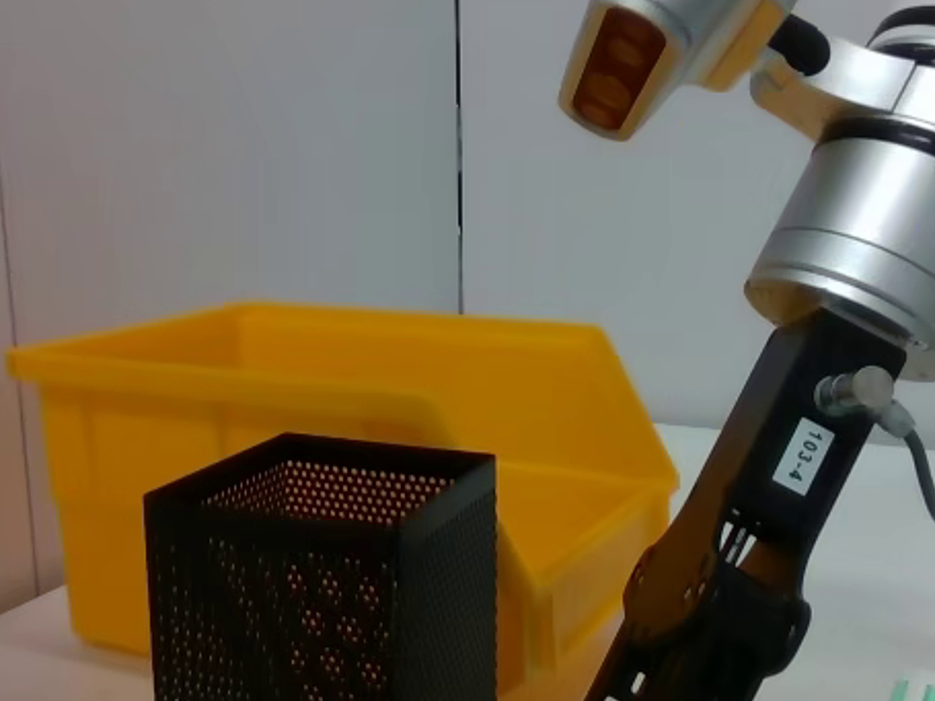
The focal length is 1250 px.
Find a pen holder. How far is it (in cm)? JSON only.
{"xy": [325, 568], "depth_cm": 30.0}
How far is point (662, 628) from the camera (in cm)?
31.2
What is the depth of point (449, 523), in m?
0.323
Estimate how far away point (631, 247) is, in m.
0.824
